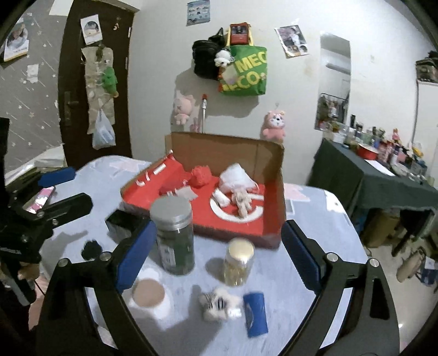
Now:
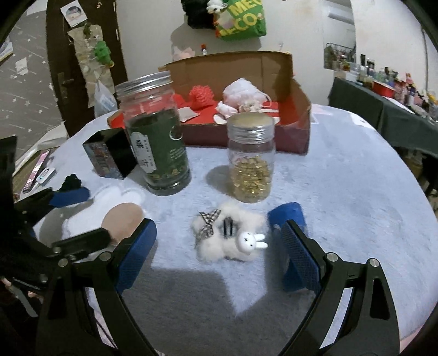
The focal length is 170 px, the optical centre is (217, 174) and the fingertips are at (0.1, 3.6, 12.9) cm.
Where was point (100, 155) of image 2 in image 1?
[122, 234]
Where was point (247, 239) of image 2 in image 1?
[231, 312]
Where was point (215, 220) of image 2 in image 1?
[213, 299]
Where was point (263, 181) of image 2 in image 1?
[243, 278]
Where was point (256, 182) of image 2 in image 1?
[239, 277]
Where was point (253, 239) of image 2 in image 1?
[234, 311]
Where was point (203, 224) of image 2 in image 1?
[206, 301]
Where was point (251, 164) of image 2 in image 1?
[238, 272]
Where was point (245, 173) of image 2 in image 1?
[233, 275]
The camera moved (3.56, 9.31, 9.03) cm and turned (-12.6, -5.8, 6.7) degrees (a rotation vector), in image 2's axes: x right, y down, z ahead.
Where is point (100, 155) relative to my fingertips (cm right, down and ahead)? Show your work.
Match in image 1: (122, 234)
Lens distortion: too large to triangulate
Estimated depth ≈ 20.0 cm
Right of the camera ≈ -16.9 cm
Down from the camera ≈ -2.8 cm
From the fingertips = (right, down, depth) - fingertips = (-16.9, -2.8, 20.0) - (0.1, 3.6, 12.9) = (-17.0, -6.4, 7.1) cm
Between the fingers? no
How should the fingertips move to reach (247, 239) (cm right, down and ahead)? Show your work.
Match in image 1: (231, 312)
Lens distortion: too large to triangulate
Estimated depth ≈ 11.1 cm
Right of the camera ≈ 2.1 cm
Down from the camera ≈ 4.5 cm
From the fingertips = (right, down, depth) - fingertips = (2.1, 4.5, 11.1) - (0.1, 3.6, 12.9) = (2.0, 0.9, -1.8) cm
Between the fingers? yes
